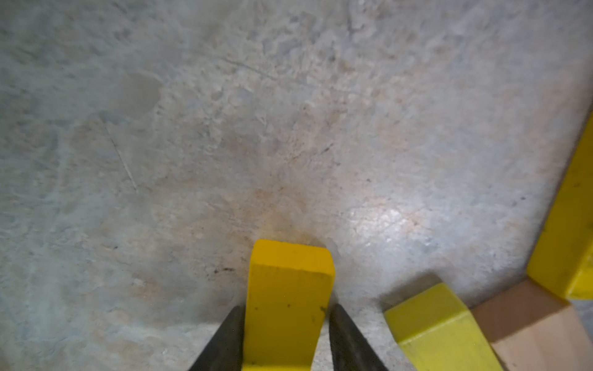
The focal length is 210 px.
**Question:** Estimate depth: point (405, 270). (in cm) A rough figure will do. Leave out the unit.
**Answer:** 8

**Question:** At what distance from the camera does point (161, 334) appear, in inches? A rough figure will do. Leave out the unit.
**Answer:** 4

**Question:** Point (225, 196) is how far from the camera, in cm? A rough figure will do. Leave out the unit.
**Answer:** 7

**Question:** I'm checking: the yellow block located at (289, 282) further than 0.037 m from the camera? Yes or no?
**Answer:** yes

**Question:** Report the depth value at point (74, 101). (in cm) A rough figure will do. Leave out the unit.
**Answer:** 7

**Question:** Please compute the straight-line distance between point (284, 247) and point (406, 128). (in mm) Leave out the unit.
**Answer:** 55

